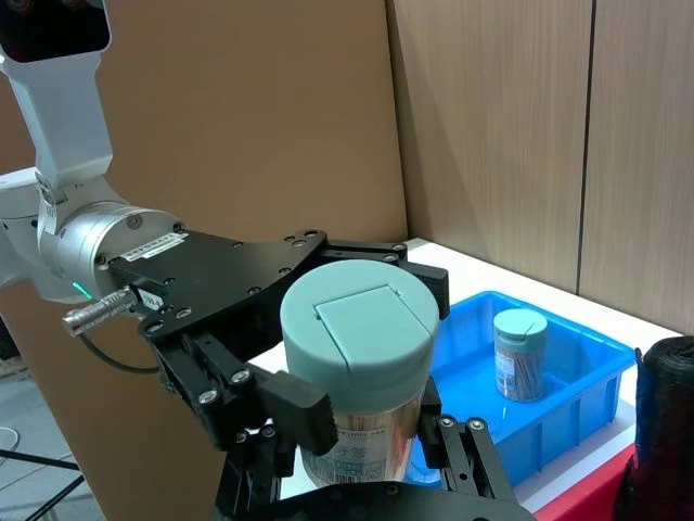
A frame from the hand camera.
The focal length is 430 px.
Given point column 71, row 243 and point column 551, row 168, the farther one from the lens is point column 551, row 168.
Between point column 53, row 304 and point column 535, row 377, the greater distance from the camera belongs to point column 53, row 304.
The camera's distance to point column 467, row 116 comes out to 684 mm.
